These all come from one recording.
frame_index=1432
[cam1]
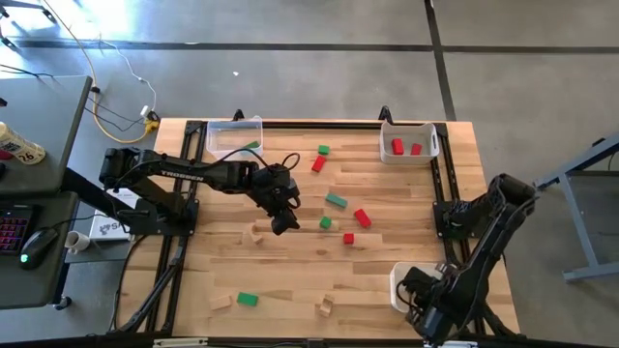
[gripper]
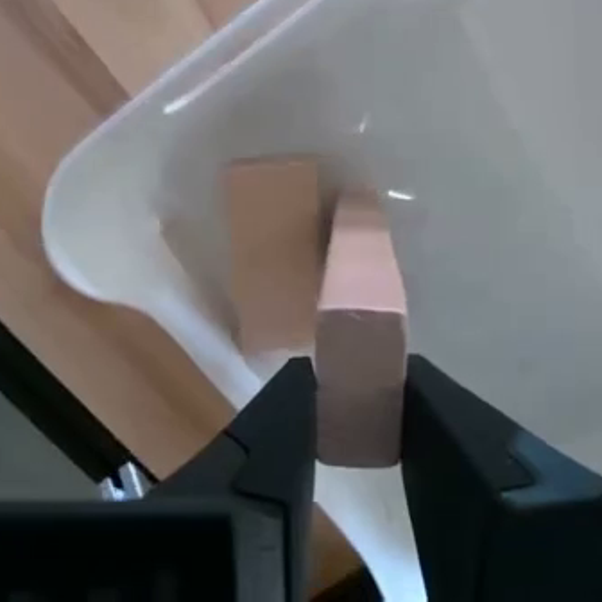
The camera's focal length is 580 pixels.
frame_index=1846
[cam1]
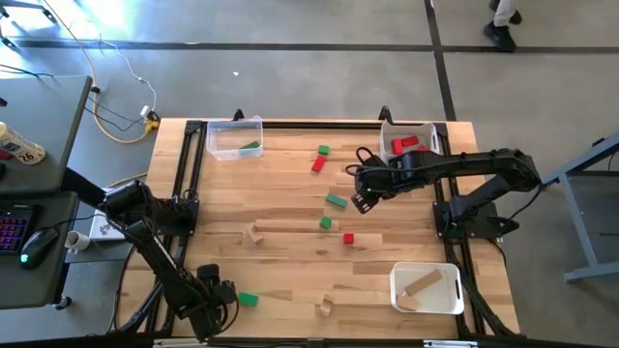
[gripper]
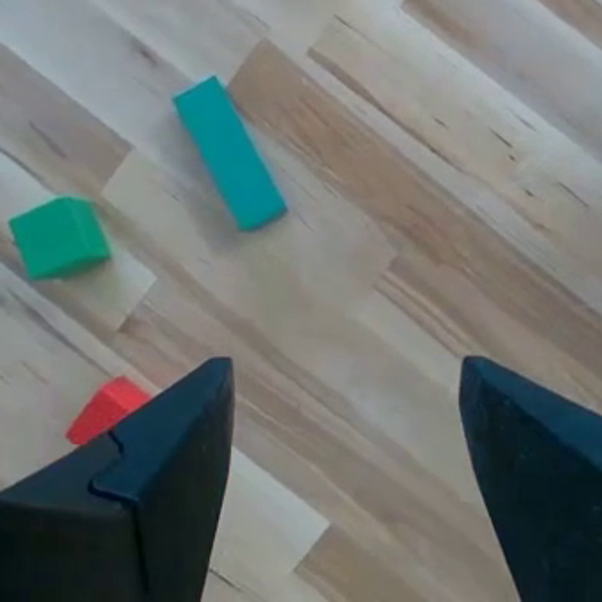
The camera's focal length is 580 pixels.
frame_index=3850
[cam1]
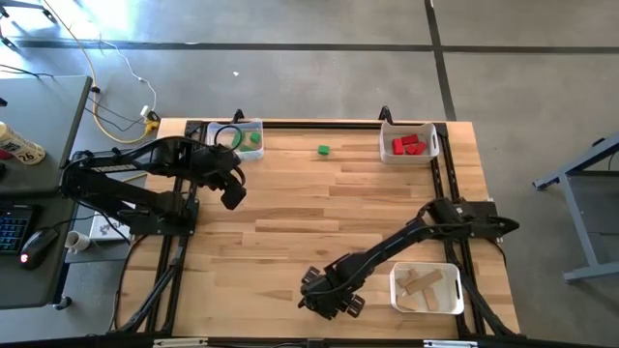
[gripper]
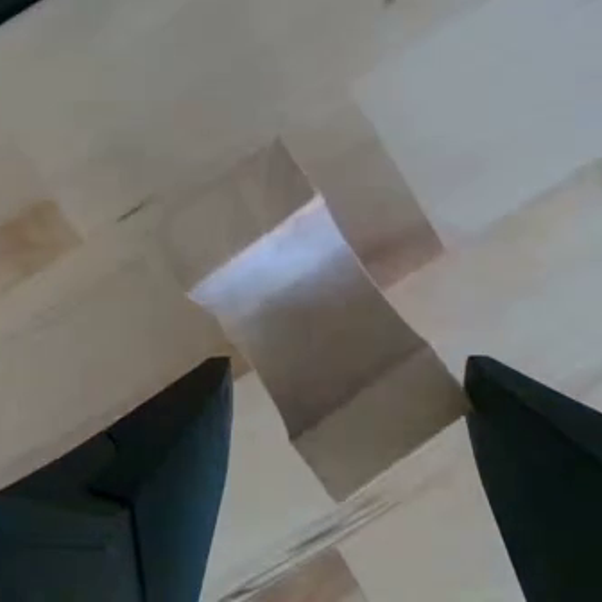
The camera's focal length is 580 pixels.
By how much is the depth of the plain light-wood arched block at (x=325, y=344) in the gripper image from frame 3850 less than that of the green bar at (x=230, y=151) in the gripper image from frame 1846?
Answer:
6.8 in
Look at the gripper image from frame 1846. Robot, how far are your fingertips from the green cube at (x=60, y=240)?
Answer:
~7.9 in
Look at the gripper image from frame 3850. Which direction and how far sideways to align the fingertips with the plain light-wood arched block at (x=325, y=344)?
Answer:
left: 0.2 in
